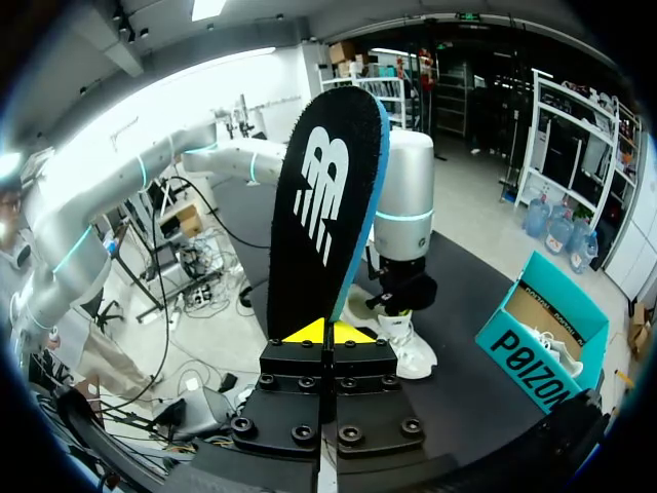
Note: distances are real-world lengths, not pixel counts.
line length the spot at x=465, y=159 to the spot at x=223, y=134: 465 centimetres
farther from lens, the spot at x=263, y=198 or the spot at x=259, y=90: the spot at x=259, y=90
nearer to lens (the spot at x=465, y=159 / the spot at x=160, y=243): the spot at x=160, y=243
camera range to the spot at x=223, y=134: 348 centimetres
